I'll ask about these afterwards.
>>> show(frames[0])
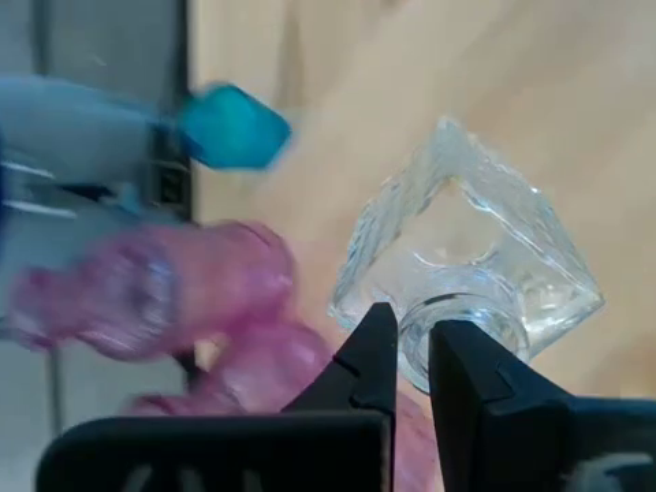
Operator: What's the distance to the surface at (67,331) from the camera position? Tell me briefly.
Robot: The depth at the surface at (67,331) is 164 mm.
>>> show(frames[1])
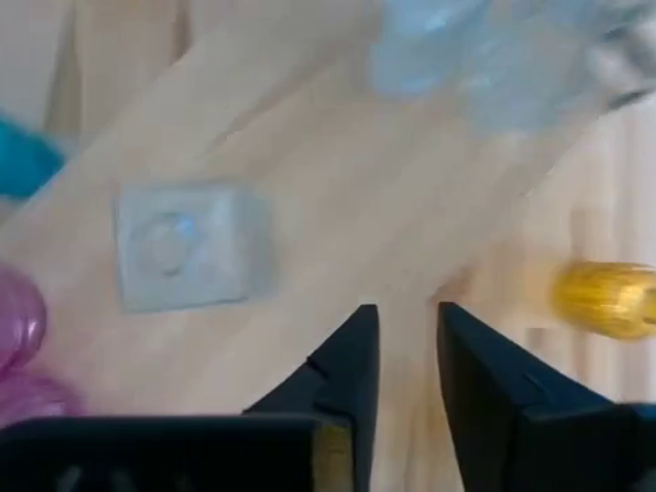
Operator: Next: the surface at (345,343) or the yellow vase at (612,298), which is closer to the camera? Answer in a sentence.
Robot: Between the surface at (345,343) and the yellow vase at (612,298), the lens is nearest to the surface at (345,343).
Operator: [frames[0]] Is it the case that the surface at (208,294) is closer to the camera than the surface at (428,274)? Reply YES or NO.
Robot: NO
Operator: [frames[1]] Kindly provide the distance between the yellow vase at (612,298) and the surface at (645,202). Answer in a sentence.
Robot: The estimated distance from the surface at (645,202) to the yellow vase at (612,298) is 141 mm.
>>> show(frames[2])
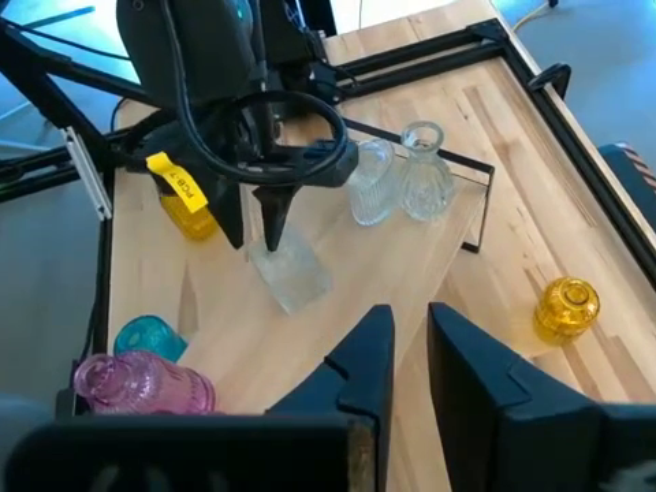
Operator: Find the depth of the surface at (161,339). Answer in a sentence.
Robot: The surface at (161,339) lies at roughly 559 mm from the camera.
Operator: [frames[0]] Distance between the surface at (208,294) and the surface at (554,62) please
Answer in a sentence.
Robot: The vector from the surface at (208,294) to the surface at (554,62) has a length of 191 mm.
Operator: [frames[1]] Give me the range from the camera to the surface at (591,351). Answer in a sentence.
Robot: Measured from the camera, the surface at (591,351) is 383 mm away.
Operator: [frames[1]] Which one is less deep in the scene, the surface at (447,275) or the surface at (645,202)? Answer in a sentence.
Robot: When the surface at (447,275) and the surface at (645,202) are compared by distance to the camera, the closer is the surface at (447,275).
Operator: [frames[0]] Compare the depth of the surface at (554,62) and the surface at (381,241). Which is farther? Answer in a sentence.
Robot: Of the surface at (554,62) and the surface at (381,241), the one farther from the camera is the surface at (554,62).
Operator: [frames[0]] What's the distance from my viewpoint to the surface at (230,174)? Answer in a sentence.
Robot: The estimated depth of the surface at (230,174) from the camera is 464 mm.
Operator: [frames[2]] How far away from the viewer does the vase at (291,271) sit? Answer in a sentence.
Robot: The camera is separated from the vase at (291,271) by 461 mm.
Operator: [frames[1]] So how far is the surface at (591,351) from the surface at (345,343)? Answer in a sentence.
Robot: The Euclidean distance from the surface at (591,351) to the surface at (345,343) measures 391 mm.
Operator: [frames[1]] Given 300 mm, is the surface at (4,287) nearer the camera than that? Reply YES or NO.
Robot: YES
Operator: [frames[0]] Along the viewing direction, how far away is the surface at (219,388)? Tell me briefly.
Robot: The surface at (219,388) is at a depth of 199 mm.
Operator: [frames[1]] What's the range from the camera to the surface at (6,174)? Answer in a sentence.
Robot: The surface at (6,174) lies at roughly 352 mm from the camera.
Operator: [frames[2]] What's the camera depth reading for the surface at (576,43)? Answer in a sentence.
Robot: The photo places the surface at (576,43) at a depth of 1919 mm.
